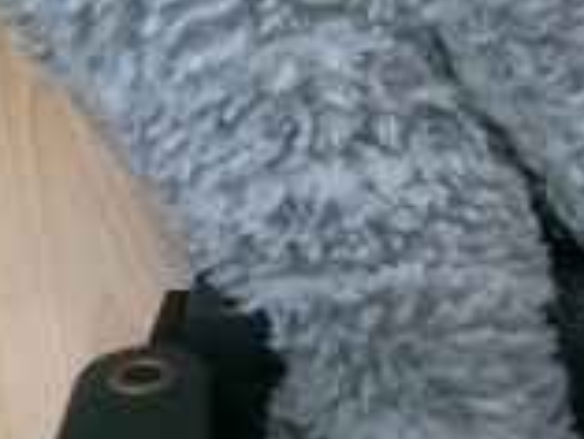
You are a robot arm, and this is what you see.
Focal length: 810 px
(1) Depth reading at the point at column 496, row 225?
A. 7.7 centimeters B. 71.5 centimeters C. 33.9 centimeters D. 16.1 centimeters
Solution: A
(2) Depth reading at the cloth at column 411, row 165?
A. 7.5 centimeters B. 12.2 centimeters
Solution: A
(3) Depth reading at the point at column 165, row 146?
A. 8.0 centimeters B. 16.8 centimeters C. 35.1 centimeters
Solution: A
